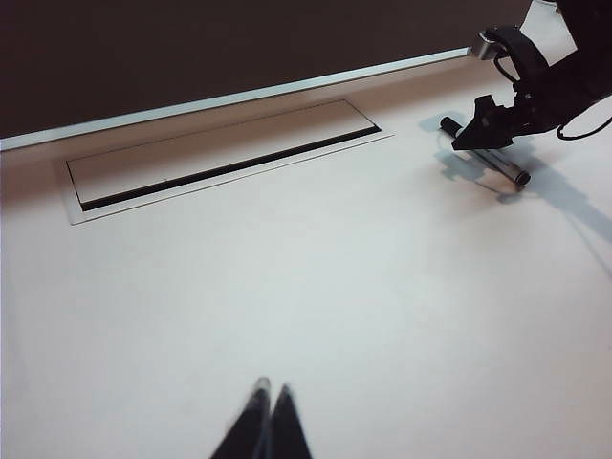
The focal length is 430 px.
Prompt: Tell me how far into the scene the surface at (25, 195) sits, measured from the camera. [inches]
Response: 17 inches

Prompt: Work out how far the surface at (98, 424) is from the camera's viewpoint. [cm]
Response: 29 centimetres

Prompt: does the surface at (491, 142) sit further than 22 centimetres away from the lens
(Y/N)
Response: Y

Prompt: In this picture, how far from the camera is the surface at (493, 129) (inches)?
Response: 19 inches

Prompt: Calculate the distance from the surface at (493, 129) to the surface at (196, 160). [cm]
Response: 34 centimetres

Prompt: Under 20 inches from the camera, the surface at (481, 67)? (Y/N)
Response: N

